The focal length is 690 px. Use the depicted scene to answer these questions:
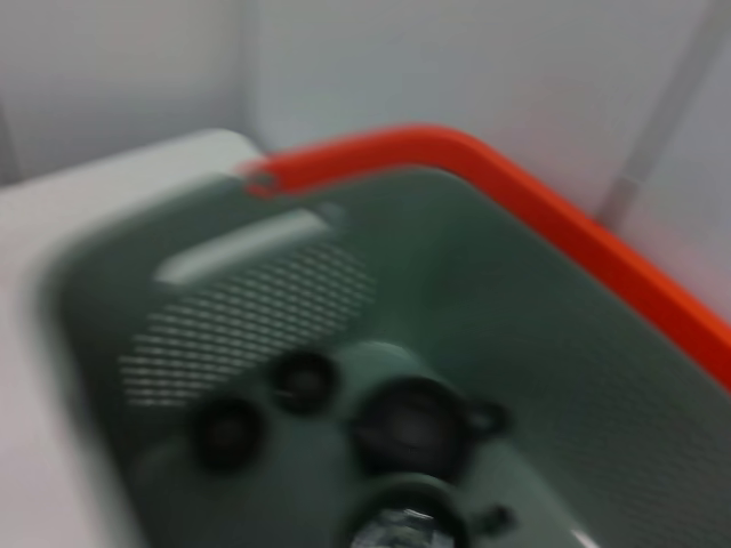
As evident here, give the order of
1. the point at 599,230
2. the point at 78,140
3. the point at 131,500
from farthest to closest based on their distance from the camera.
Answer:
the point at 78,140 → the point at 131,500 → the point at 599,230

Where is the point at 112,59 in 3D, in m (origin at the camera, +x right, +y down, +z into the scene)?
(-0.224, -0.189, 0.603)

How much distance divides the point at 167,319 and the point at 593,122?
25.6cm

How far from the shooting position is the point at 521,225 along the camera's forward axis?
404 millimetres

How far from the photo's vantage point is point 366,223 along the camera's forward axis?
42.6 centimetres

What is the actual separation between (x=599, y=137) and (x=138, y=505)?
34.9 cm

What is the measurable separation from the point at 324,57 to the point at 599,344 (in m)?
0.323

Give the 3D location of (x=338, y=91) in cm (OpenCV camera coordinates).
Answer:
(-2.7, -15.3, 56.6)

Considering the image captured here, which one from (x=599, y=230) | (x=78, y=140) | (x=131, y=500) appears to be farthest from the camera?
(x=78, y=140)

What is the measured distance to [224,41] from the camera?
64.1 centimetres

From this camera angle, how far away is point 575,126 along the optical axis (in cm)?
39.4

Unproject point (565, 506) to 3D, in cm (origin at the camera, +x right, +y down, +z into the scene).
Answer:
(12.8, 15.1, 46.1)

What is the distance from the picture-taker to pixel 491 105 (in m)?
0.439

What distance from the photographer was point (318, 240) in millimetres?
413

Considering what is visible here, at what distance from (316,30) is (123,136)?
0.227 m

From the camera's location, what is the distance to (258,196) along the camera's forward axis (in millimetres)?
361

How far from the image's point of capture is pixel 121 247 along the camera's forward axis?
1.054 feet

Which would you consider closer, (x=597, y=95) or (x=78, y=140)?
(x=597, y=95)

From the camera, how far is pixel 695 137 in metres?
0.341

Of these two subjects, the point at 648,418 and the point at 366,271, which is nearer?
the point at 648,418

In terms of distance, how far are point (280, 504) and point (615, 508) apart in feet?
0.681

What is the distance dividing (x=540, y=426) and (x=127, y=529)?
0.920 ft
